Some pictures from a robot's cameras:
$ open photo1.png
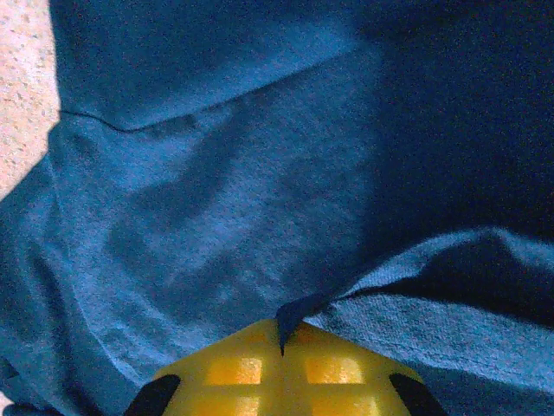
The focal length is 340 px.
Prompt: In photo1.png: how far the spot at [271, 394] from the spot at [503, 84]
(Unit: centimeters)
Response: 9.6

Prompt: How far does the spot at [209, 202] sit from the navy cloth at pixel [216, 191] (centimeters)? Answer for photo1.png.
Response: 0.7

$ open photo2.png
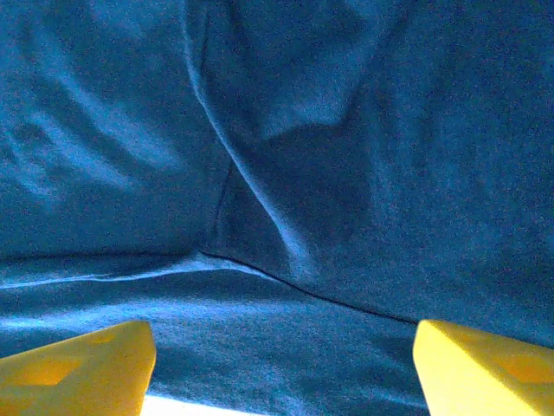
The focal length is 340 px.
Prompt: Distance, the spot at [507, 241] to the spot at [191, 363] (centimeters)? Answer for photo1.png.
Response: 9.6

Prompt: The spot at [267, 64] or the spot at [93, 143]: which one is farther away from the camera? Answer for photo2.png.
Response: spot at [93, 143]

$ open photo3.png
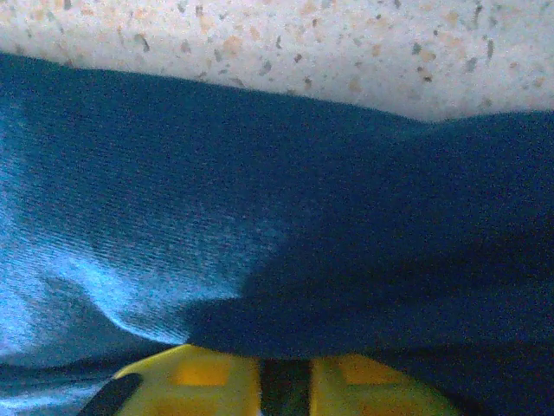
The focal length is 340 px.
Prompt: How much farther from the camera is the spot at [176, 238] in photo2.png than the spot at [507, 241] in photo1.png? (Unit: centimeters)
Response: 8.9

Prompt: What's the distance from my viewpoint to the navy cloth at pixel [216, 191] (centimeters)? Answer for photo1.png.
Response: 13.9

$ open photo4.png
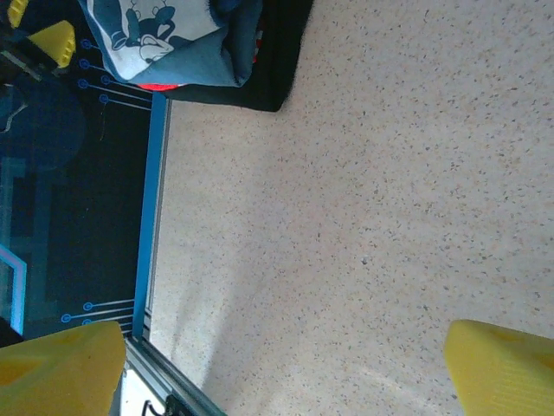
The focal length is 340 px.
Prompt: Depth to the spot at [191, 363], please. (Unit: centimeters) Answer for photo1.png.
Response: 6.7

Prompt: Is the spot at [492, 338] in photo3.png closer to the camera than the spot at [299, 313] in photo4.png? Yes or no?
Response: yes

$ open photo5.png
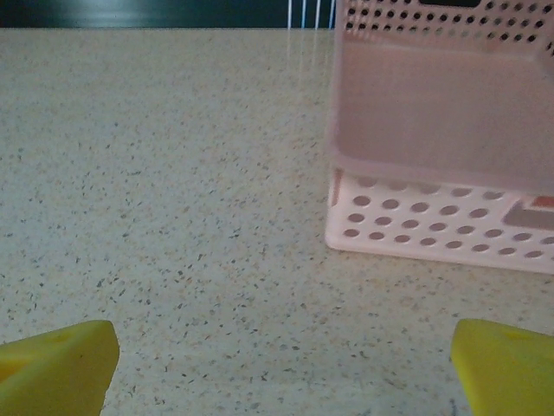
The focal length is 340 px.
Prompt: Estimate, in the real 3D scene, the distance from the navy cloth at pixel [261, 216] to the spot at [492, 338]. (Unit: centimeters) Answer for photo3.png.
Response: 4.9

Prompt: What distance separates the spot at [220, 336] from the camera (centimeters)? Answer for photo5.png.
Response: 18.3

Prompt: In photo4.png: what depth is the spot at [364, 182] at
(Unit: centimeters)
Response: 35.0

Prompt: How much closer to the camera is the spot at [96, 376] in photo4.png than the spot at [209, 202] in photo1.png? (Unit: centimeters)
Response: 6.2

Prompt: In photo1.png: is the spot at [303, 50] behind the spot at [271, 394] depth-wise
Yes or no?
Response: yes

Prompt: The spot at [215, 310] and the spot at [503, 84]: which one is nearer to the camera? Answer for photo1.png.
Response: spot at [503, 84]

